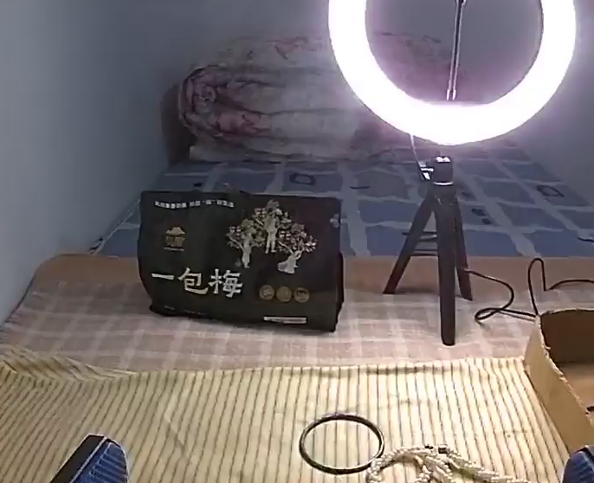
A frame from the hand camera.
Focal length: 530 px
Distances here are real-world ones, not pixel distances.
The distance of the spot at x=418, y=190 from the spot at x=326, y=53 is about 15.9 inches.
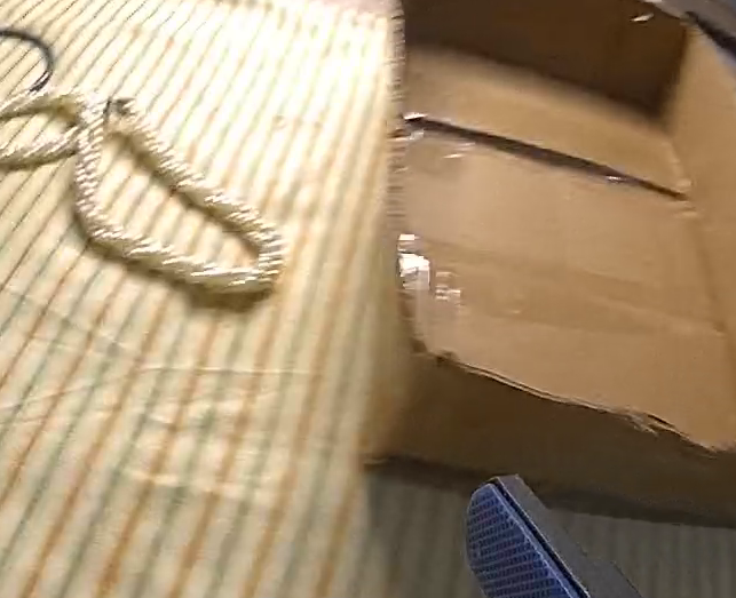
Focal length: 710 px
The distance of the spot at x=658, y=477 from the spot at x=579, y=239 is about 5.0 inches.
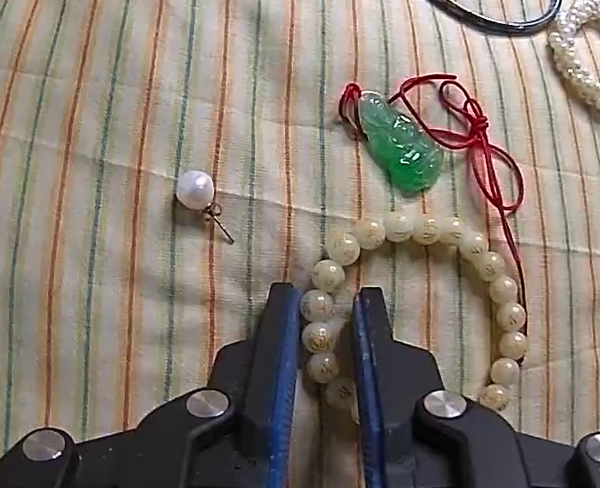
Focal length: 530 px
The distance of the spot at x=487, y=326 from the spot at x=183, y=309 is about 3.1 inches.
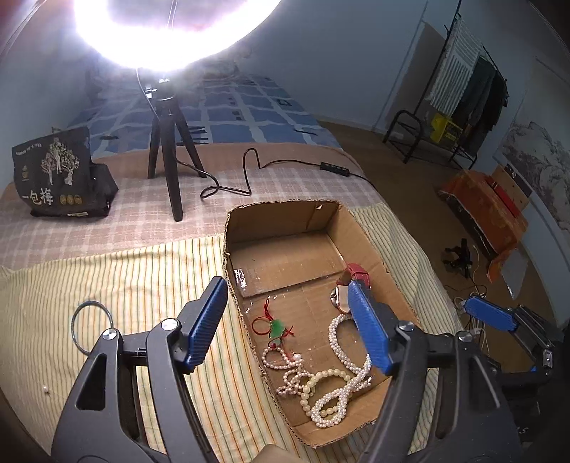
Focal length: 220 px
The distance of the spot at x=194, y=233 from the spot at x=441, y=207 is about 61.9 inches.
